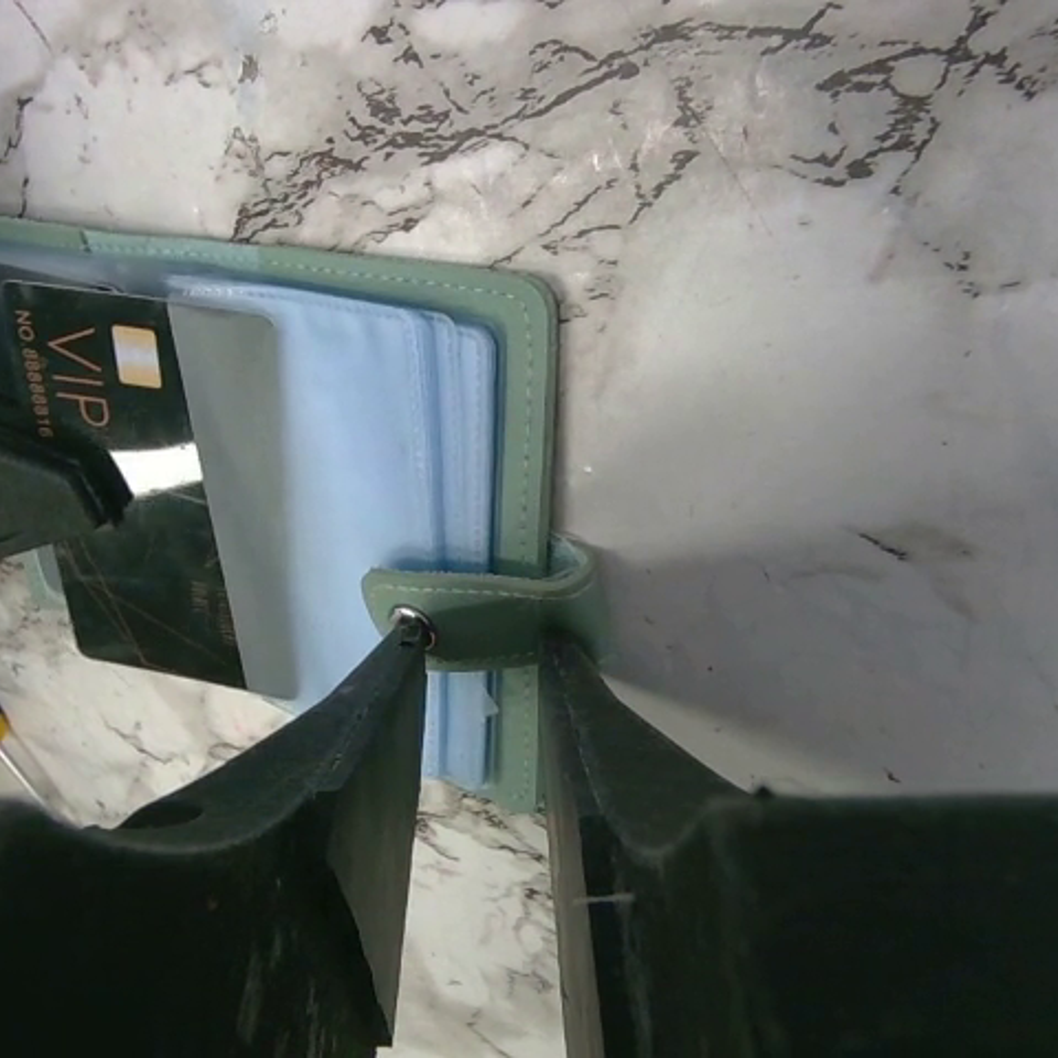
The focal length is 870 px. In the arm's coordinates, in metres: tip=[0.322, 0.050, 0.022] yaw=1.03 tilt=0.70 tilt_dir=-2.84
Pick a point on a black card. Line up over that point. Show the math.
Black card: pixel (93, 362)
Spot straight below the gripper: (487, 642)
Offset right in the image ≈ -0.084 m
Offset up in the image ≈ 0.043 m
Image right, in the arm's axes = (cos(yaw), sin(yaw)) = (cos(1.03), sin(1.03)) = (0.515, 0.857)
Image up, in the arm's axes = (-sin(yaw), cos(yaw)) = (-0.857, 0.515)
Move = offset right * image right + offset up * image up = -0.084 * (0.515, 0.857) + 0.043 * (-0.857, 0.515) = (-0.080, -0.050) m
Target = tip + move = (0.322, 0.050) + (-0.080, -0.050) = (0.242, 0.000) m
Distance to move = sqrt((-0.080)^2 + (-0.050)^2) = 0.094 m
Lined up already (within 0.02 m)? 0.094 >= 0.02, so no
